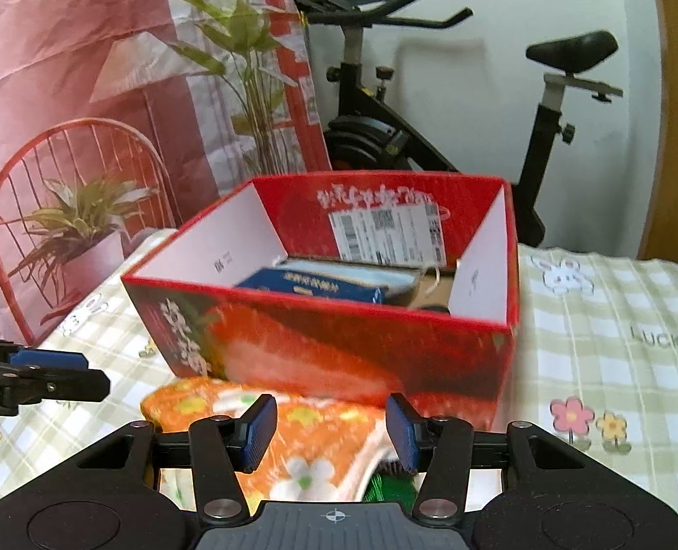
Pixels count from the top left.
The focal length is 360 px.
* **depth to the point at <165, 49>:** 0.605 meters
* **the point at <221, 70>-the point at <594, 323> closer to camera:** The point at <594, 323>
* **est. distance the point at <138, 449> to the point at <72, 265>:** 0.686 meters
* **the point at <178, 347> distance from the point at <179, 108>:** 0.609 meters
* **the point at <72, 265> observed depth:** 0.566 meters
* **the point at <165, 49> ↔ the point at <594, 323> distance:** 0.879 meters
